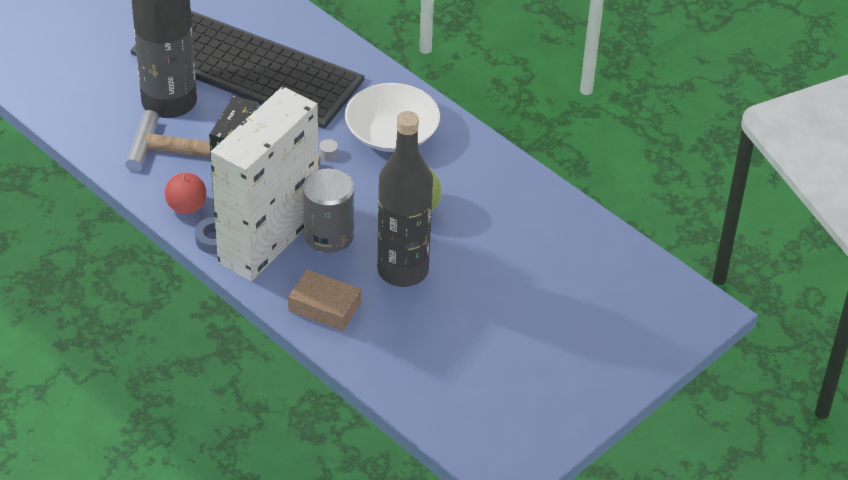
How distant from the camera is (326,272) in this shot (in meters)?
2.99

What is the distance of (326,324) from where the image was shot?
292.1 cm

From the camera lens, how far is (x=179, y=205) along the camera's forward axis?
9.939 ft

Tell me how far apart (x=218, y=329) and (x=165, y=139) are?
978 millimetres

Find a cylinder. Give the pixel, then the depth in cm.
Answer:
[328,150], 313.7 cm

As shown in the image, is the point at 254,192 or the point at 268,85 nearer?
the point at 254,192

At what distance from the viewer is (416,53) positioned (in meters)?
4.63

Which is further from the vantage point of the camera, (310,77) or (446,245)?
(310,77)

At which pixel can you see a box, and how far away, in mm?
(324, 300), 2913 mm

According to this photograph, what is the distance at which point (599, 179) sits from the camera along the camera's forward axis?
437.5 cm

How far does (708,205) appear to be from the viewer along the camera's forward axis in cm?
433.1

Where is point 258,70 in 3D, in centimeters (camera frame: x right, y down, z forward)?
(-26.4, -27.0, 326.2)

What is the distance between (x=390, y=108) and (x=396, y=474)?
883mm

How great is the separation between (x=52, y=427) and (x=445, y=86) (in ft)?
4.04

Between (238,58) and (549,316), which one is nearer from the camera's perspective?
(549,316)

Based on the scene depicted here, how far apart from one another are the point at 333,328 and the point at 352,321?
30mm

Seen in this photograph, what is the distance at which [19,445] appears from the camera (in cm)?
384.6

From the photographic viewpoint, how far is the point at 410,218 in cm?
287.3

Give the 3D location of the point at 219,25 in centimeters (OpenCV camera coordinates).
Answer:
(-33.3, -34.9, 333.3)
